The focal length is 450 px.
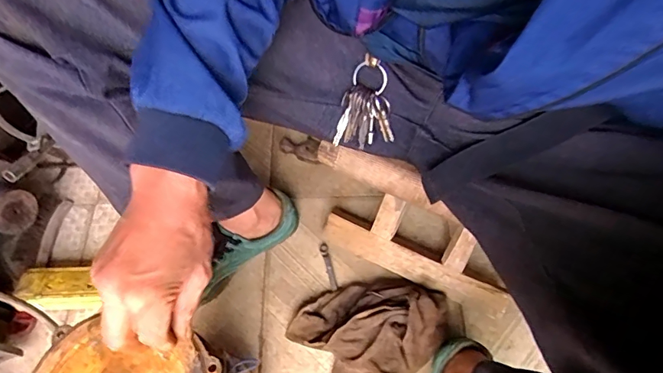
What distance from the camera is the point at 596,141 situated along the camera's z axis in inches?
13.94

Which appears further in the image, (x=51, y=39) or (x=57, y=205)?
(x=57, y=205)

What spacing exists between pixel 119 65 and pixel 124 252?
16.8 centimetres

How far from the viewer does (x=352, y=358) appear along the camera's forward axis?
2.021ft

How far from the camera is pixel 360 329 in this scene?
61.2 centimetres

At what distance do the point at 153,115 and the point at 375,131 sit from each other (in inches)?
8.69

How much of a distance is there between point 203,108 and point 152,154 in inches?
1.96

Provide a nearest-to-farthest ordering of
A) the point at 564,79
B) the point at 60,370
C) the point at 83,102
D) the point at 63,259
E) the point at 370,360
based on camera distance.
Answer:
the point at 564,79, the point at 60,370, the point at 83,102, the point at 370,360, the point at 63,259

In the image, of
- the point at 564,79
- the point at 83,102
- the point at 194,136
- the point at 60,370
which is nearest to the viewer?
the point at 564,79

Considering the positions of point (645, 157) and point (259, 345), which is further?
point (259, 345)

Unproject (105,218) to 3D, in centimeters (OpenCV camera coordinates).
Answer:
(-38.5, 5.5, 76.3)

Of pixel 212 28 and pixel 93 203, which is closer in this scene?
pixel 212 28

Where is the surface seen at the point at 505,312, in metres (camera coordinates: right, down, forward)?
(0.253, 0.184, 0.651)

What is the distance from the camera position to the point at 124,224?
12.86 inches

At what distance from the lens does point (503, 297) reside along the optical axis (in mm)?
651

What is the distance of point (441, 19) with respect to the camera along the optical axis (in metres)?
0.318

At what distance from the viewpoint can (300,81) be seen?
45.5 centimetres

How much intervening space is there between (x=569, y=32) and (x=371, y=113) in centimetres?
25.1

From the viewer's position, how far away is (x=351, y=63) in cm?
44.5

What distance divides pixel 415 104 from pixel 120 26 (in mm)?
266

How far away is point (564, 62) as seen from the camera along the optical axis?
0.213 metres

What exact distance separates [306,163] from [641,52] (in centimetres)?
63.5

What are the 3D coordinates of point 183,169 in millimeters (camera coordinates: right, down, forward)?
(-107, -12, 325)
